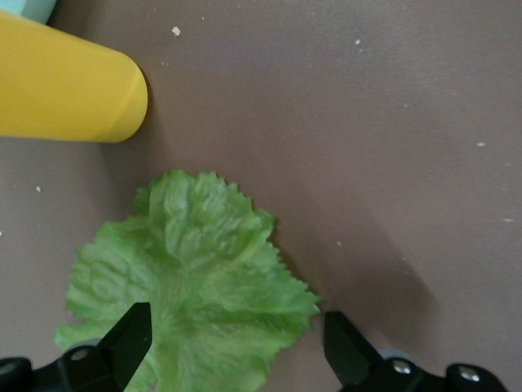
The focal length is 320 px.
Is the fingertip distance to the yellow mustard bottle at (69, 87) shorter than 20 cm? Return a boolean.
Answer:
True
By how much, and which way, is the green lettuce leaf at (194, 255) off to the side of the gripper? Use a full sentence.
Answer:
For the fingers to line up with the green lettuce leaf at (194, 255), the hand should shift 2.3 cm to the left.
